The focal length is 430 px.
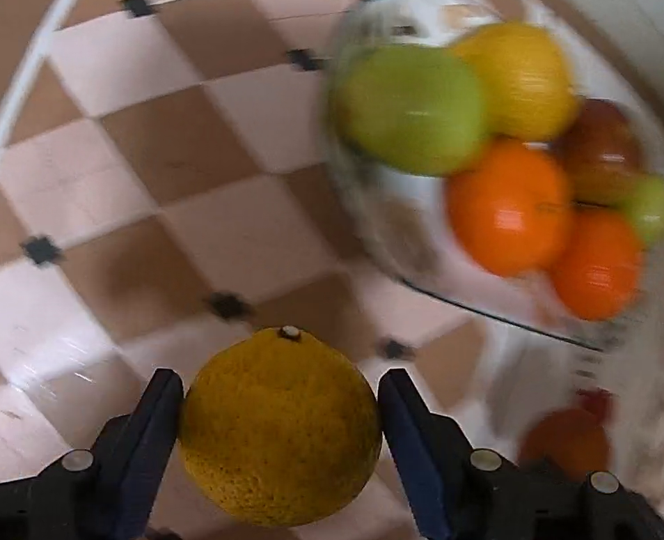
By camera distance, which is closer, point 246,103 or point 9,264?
point 9,264

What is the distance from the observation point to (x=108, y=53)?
0.147 m

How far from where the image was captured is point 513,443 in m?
0.236

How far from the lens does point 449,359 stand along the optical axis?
0.213 m

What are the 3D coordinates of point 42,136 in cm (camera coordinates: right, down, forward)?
(-11.7, -5.5, 13.9)

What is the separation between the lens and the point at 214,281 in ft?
0.553

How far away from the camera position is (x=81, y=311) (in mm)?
149

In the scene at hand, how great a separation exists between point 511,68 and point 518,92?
1.1cm

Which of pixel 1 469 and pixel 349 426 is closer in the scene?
pixel 349 426

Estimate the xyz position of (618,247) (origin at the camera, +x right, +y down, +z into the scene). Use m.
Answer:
(0.148, -0.011, 0.184)

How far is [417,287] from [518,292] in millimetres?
76

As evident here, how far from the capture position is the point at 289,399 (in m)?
0.096

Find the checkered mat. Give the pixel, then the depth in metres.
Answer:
(149, 152), 0.157 metres

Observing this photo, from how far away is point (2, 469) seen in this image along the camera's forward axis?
133mm

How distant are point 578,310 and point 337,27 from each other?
0.191 meters

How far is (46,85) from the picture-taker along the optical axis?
0.453 ft

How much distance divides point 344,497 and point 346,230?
0.384 feet

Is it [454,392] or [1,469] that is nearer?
[1,469]
